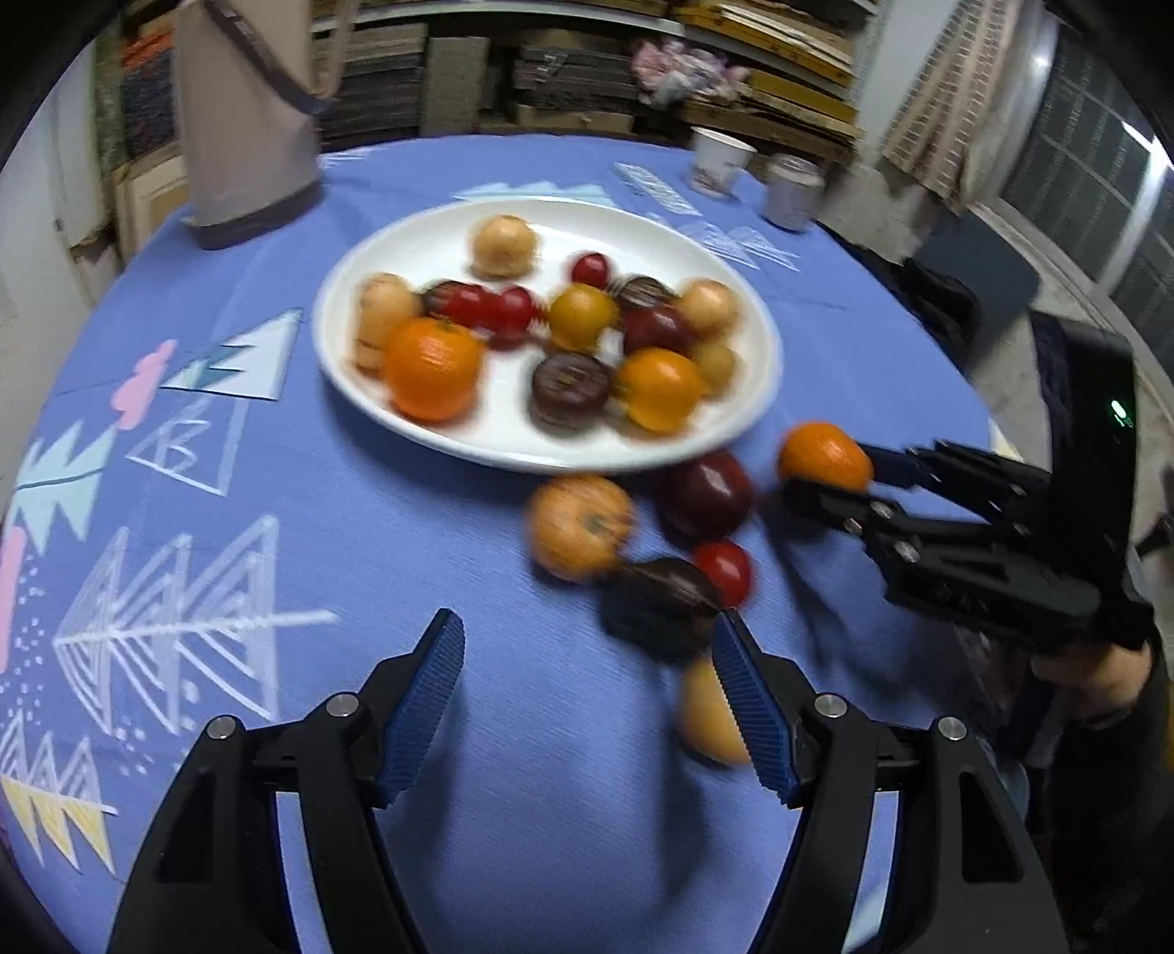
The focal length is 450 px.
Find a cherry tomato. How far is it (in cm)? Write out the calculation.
Location: (723, 561)
Endpoints: (708, 542), (748, 595)
Size in pixels = √((748 − 708)² + (595 − 542)²) = 66 px
Real size ≈ 2.5 cm
Distance = focal length × real size / size in pixels = 450 × 2.5 / 66 = 17.0 cm
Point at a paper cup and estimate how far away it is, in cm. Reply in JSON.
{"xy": [719, 157], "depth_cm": 41.5}
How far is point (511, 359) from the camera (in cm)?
22.5
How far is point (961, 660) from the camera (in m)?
0.179
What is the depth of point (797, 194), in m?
0.402
